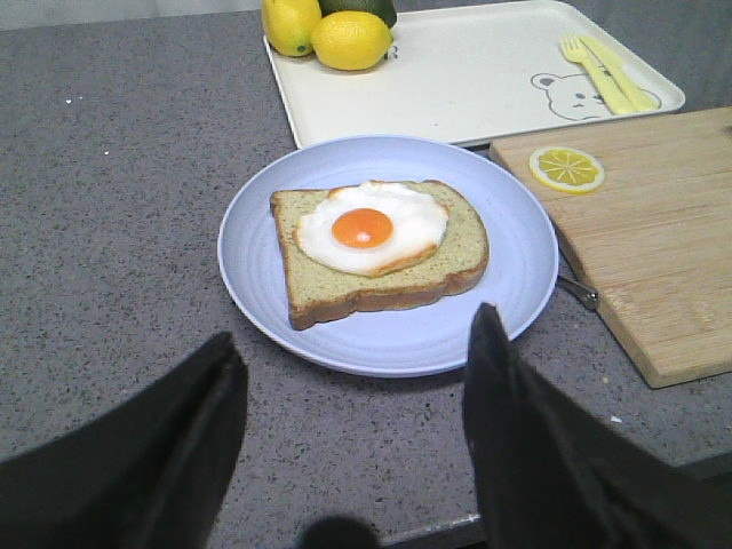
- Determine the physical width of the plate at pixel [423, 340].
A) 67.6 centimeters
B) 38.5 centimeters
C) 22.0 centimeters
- C
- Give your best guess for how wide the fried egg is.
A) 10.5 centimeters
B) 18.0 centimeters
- A
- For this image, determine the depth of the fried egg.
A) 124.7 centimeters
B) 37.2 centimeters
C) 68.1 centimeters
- B
